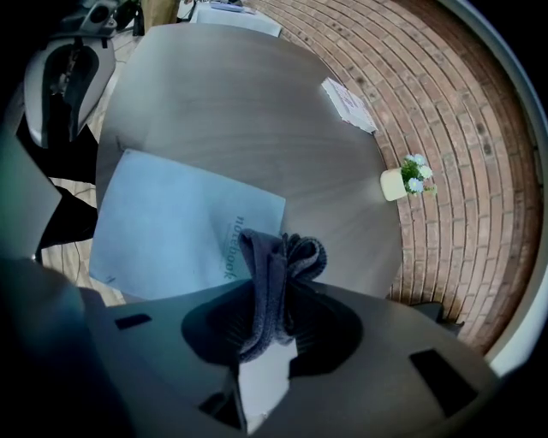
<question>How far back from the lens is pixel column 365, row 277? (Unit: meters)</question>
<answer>0.265 m</answer>
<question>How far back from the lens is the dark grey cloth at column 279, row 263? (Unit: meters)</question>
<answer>0.094 m</answer>
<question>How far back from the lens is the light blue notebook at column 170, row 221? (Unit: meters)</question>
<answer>0.111 m</answer>
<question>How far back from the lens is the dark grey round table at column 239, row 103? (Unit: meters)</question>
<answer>0.170 m</answer>
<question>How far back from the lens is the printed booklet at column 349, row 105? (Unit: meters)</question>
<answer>0.299 m</answer>
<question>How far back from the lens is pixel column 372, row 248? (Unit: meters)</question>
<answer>0.289 m</answer>
